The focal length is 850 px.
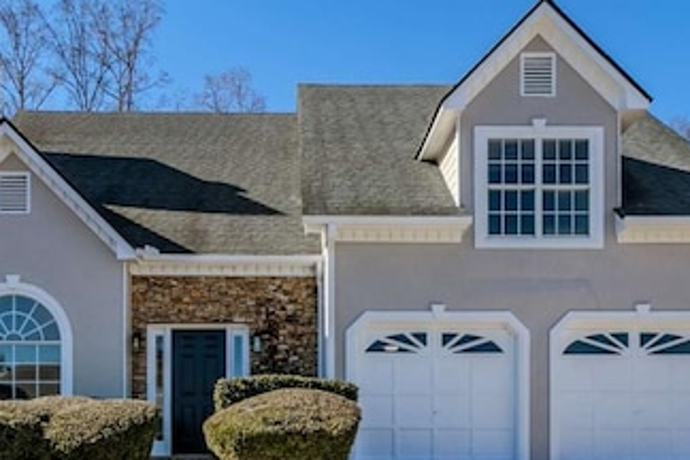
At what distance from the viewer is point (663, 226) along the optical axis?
45.4ft

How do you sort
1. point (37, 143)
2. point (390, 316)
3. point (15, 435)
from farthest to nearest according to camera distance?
1. point (37, 143)
2. point (390, 316)
3. point (15, 435)

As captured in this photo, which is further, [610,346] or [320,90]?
[320,90]

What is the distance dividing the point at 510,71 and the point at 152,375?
7.86 metres

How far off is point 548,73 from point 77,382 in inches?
364

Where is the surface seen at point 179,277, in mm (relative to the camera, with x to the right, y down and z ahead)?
(-2815, 821, 14334)

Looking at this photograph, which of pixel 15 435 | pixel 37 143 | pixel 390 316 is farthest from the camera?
pixel 37 143

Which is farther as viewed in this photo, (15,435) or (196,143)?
(196,143)

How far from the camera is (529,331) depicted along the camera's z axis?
1367 cm

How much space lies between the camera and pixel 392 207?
1374cm

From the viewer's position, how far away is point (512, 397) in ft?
44.9

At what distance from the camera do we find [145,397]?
46.0ft

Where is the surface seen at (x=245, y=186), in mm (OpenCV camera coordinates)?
(-1932, -837, 16514)

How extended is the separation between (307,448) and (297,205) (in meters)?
6.12

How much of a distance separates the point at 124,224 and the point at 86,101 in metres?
16.9

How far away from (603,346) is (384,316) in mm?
3640

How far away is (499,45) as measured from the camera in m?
14.1

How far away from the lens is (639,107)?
14237mm

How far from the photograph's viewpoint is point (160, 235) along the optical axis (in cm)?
1454

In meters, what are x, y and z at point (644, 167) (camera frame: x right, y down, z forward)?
(5.33, -1.10, 15.39)

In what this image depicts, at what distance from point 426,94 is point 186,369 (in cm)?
811

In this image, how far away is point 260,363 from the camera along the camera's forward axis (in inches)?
559

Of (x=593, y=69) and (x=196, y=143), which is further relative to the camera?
(x=196, y=143)
